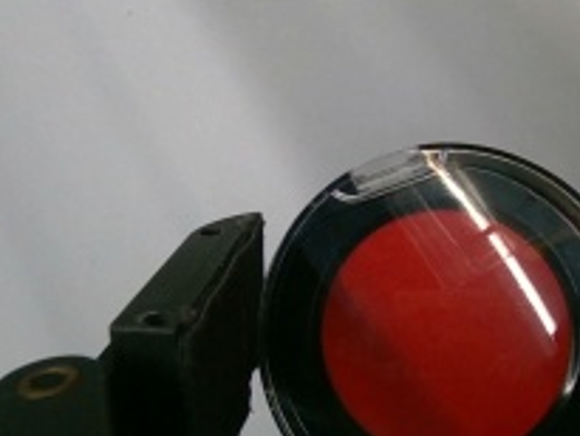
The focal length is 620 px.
**Question:** Find a round red-centred case and give the pixel.
**Answer:** (451, 338)

**Question:** What's the camera depth reading for the spot at pixel (111, 52)? Roughly is fine.
**Answer:** 224 mm

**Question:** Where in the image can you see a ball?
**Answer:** not found

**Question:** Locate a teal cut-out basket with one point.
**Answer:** not in this picture

